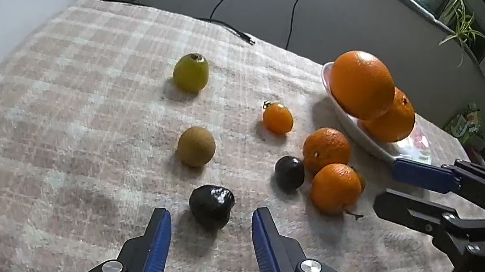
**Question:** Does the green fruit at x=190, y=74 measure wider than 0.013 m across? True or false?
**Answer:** True

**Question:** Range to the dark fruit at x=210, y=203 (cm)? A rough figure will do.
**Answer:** 15 cm

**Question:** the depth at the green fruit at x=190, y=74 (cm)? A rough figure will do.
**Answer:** 23 cm

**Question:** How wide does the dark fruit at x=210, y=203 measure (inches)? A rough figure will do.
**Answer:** 1 in

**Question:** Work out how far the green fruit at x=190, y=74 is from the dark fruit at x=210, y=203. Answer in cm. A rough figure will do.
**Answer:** 12 cm

